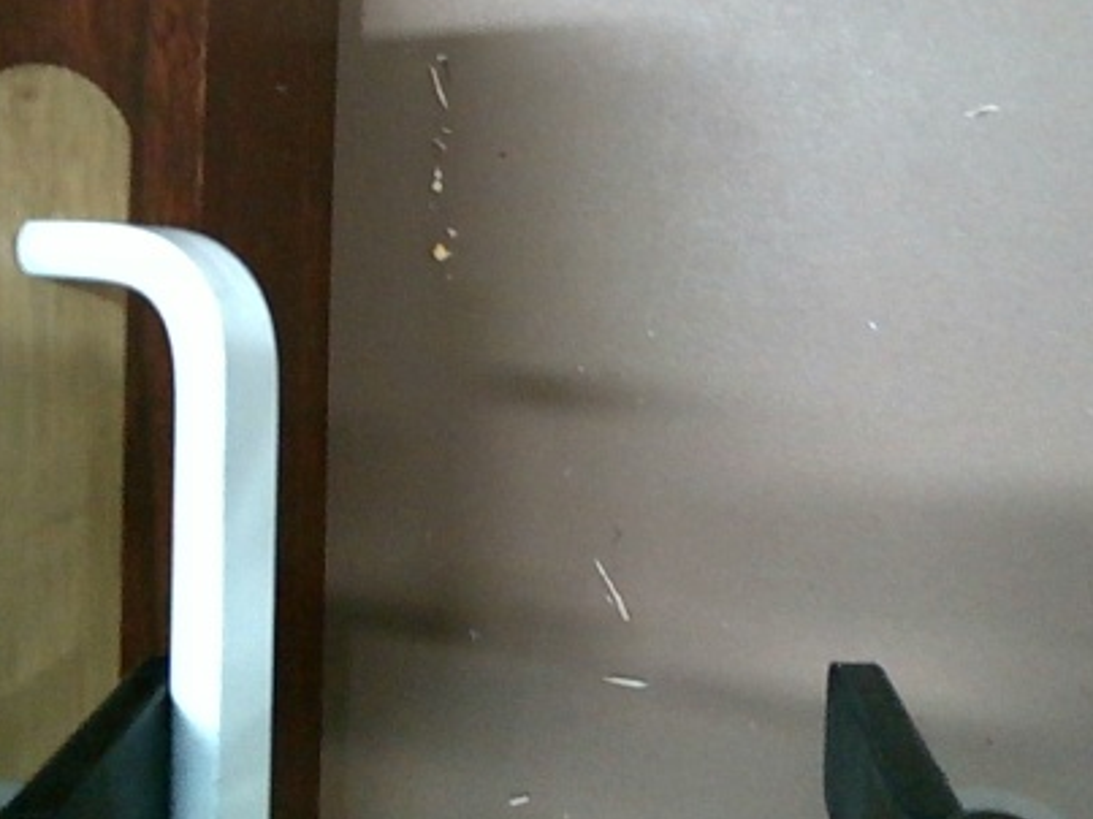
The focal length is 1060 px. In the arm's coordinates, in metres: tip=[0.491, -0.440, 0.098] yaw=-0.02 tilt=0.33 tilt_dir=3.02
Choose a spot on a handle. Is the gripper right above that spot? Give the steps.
Handle: at (229, 522)
Spot straight below the gripper: (685, 509)
Gap right in the picture ~ -0.025 m
Gap up in the picture ~ 0.035 m
Picture right, in the arm's axes = (cos(yaw), sin(yaw)) = (cos(-0.02), sin(-0.02)) = (1.000, -0.020)
Picture up, in the arm's axes = (-sin(yaw), cos(yaw)) = (0.020, 1.000)
Move = gap right * picture right + gap up * picture up = -0.025 * (1.000, -0.020) + 0.035 * (0.020, 1.000) = (-0.024, 0.036) m
Target = tip + move = (0.491, -0.440) + (-0.024, 0.036) = (0.467, -0.404) m
Distance to move = sqrt((-0.024)**2 + 0.036**2) = 0.043 m
Lined up (within 0.02 m)? 0.043 >= 0.02, so no
